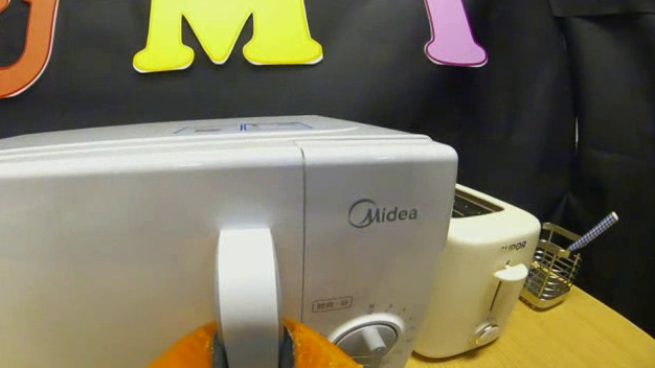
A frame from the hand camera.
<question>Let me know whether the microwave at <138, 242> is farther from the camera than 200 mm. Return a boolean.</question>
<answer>false</answer>
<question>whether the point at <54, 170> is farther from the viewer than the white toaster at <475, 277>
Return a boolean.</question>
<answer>false</answer>
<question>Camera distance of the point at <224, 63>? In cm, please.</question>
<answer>54.4 cm</answer>
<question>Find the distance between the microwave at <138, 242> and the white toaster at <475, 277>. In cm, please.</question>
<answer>24.0 cm</answer>
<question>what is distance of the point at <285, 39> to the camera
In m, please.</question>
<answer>0.564 m</answer>
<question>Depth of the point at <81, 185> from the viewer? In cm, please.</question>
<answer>9.8 cm</answer>
